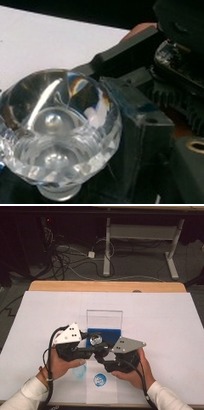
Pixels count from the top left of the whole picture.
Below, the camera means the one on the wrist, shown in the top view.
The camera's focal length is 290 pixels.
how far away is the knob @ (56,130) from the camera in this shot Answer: 7.9 centimetres
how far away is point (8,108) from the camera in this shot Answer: 8.1 centimetres
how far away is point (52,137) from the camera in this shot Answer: 7.8 centimetres
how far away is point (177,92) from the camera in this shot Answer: 15.4 centimetres
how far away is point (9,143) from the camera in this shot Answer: 7.6 centimetres
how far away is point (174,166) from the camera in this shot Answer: 8.0 centimetres
